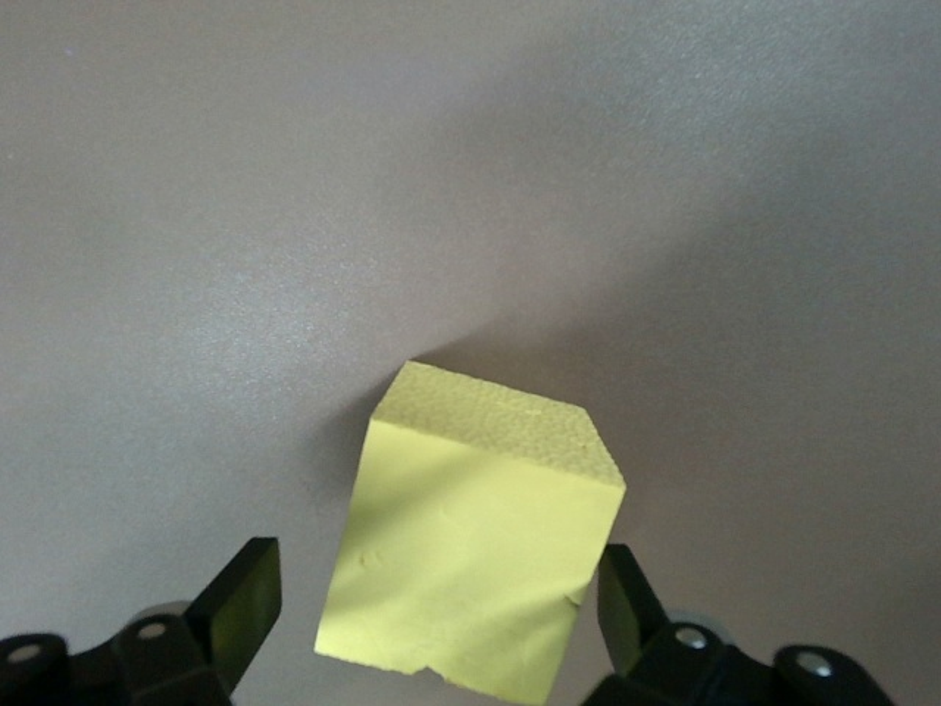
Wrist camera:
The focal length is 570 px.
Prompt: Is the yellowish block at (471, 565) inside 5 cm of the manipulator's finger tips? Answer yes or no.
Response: Yes

